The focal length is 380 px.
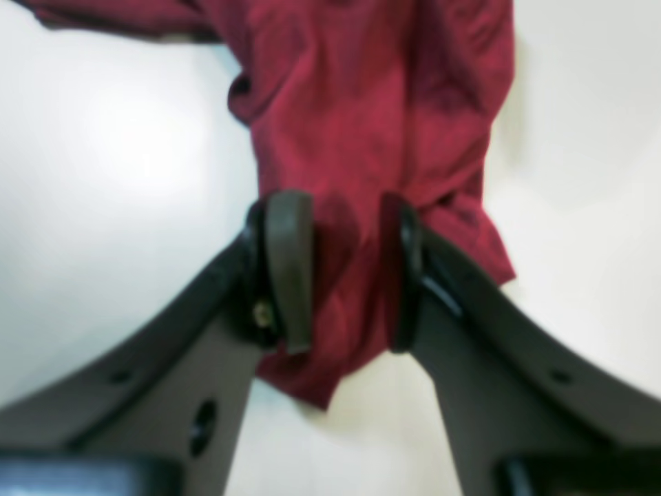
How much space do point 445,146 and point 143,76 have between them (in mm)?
155

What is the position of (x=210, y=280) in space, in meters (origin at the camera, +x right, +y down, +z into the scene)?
(-0.026, 0.007, 0.083)

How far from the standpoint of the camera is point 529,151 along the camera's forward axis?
19.4 centimetres

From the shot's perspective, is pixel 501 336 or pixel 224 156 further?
pixel 224 156

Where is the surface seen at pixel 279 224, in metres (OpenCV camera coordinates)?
(-0.011, -0.005, 0.087)

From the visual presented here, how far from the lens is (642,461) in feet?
0.125

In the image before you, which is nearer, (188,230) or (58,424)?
(58,424)

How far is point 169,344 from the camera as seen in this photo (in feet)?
0.210

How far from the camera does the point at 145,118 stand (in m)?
0.189

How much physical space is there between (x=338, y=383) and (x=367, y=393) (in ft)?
0.049

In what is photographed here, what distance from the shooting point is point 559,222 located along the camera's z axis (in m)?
0.185

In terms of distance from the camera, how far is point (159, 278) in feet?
0.555

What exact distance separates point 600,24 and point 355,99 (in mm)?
169

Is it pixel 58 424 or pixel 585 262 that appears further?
pixel 585 262

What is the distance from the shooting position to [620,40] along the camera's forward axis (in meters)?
0.214

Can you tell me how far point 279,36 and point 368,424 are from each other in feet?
0.565

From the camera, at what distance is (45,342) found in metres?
0.162

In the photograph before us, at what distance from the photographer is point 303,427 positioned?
15.8cm

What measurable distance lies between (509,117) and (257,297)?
6.96 inches

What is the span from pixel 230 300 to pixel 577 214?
183mm

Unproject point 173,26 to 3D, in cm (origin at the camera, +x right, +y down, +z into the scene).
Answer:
(-8.2, -11.6, 20.0)
